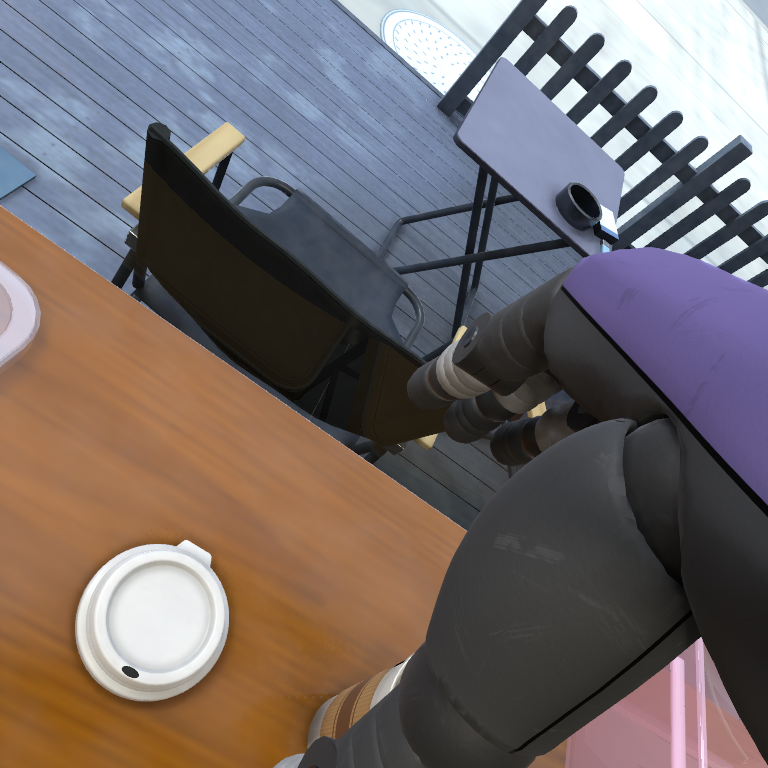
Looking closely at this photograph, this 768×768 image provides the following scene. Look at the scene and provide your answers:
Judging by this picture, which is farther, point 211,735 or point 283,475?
point 283,475

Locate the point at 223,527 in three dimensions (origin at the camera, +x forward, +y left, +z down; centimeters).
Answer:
(45.6, 10.9, 9.8)

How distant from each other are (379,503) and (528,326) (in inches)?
16.19

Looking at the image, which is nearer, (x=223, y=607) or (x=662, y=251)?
(x=662, y=251)

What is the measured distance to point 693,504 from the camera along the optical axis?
0.227 ft

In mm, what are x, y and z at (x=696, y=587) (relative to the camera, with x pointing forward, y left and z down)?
(69, -32, 21)

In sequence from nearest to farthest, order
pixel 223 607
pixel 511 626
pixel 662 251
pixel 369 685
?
pixel 511 626, pixel 662 251, pixel 369 685, pixel 223 607

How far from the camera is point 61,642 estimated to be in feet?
1.227

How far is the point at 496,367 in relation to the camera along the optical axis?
0.520 ft

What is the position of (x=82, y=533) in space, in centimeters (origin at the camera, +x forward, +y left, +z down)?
(40.6, 18.2, 9.0)

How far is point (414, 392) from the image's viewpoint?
0.201 metres

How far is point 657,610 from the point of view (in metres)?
0.077

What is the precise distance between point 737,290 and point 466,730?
71mm

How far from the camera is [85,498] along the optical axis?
0.416 meters

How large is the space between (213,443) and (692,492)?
440 mm

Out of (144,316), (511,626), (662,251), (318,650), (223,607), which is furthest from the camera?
(144,316)

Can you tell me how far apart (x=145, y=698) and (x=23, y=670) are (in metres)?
0.066

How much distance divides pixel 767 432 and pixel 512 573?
3.4cm

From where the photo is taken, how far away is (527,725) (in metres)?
0.087

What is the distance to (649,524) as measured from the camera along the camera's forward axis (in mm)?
77

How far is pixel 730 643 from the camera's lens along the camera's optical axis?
64 mm

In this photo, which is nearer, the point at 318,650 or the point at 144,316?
the point at 318,650
